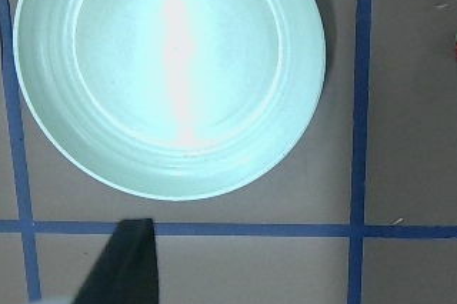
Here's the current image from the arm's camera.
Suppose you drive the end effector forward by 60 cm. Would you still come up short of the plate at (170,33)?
no
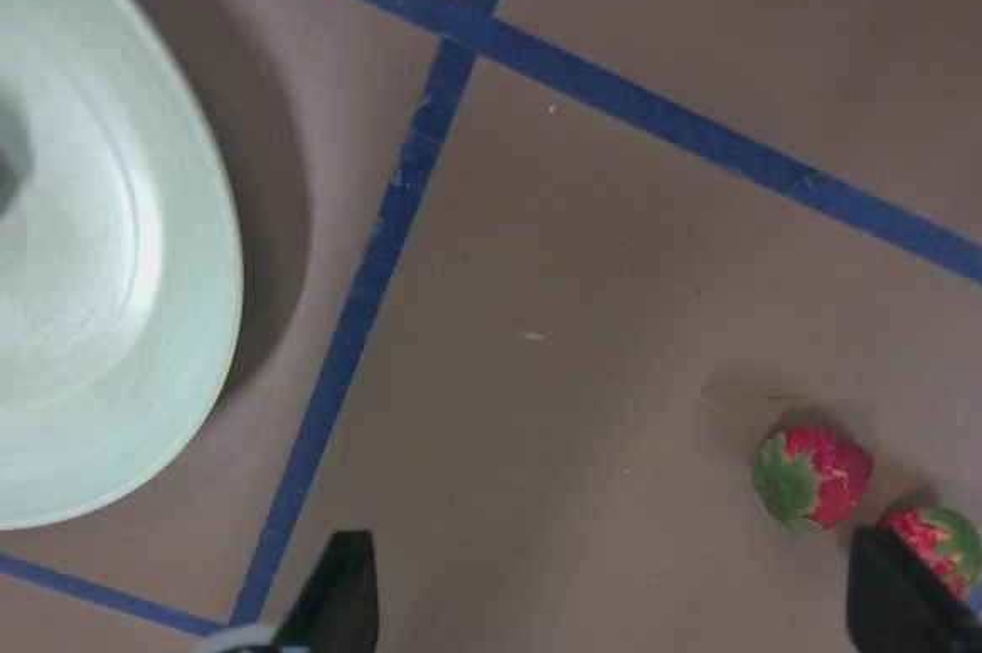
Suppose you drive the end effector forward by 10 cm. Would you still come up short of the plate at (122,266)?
no
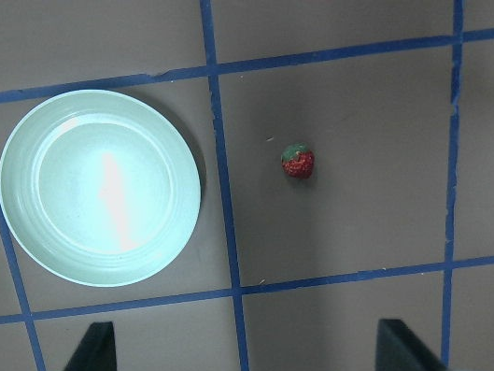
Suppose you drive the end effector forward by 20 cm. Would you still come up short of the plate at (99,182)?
yes
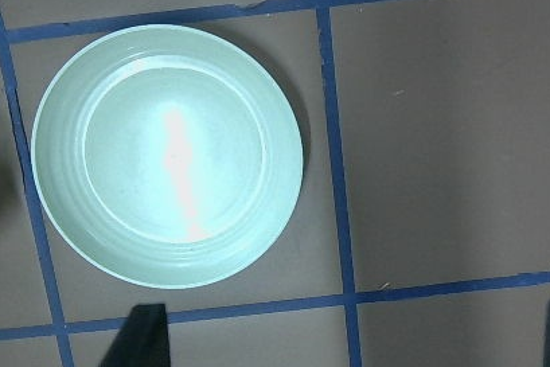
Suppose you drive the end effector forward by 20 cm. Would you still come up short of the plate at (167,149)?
yes
